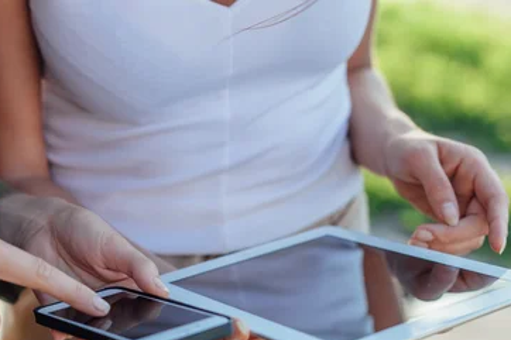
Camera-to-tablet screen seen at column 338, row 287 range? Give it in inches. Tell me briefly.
It's roughly 44.9 inches from the lens.

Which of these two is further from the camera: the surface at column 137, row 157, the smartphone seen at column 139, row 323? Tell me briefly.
Farther: the surface at column 137, row 157

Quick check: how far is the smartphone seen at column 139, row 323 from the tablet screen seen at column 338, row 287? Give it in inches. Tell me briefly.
Roughly 7.9 inches.

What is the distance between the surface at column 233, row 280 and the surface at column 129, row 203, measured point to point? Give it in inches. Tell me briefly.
Just about 5.6 inches.

